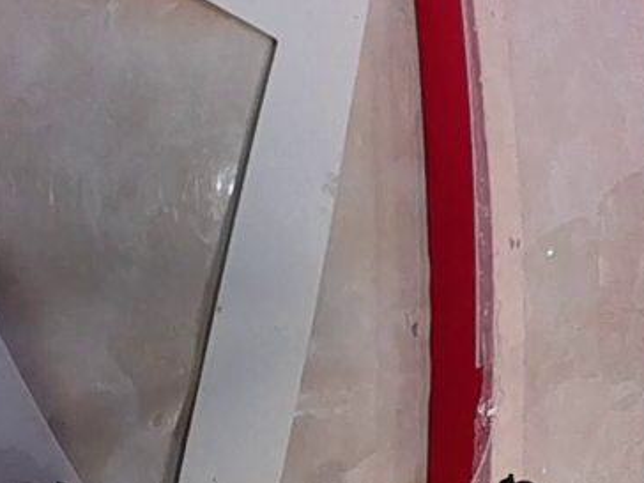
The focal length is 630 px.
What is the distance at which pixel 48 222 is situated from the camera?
0.103m

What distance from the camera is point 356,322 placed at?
147 millimetres

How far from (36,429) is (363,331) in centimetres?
7.9

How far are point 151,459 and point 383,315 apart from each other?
6.7cm

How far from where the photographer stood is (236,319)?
0.415 feet

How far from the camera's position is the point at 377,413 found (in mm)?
150

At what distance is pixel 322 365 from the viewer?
5.50 inches

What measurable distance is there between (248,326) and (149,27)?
0.213 feet

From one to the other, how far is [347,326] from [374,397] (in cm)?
2.0

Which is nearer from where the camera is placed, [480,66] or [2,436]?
[2,436]

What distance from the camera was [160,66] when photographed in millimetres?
120

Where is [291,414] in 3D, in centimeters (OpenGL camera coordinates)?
(-0.6, -3.8, -13.3)

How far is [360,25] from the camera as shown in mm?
157

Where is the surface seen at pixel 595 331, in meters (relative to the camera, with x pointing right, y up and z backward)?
(0.106, -0.035, -0.226)

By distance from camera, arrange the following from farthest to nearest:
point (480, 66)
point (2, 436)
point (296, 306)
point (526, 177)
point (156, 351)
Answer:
1. point (526, 177)
2. point (480, 66)
3. point (296, 306)
4. point (156, 351)
5. point (2, 436)

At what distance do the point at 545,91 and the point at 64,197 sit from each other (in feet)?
0.576

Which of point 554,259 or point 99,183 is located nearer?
point 99,183

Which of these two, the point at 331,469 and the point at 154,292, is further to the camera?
the point at 331,469

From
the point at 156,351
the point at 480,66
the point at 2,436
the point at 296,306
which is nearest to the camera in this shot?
the point at 2,436

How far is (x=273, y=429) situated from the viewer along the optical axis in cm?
13.0

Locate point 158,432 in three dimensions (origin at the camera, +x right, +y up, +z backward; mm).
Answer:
(-31, -37, -114)

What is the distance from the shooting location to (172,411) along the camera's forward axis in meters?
0.116
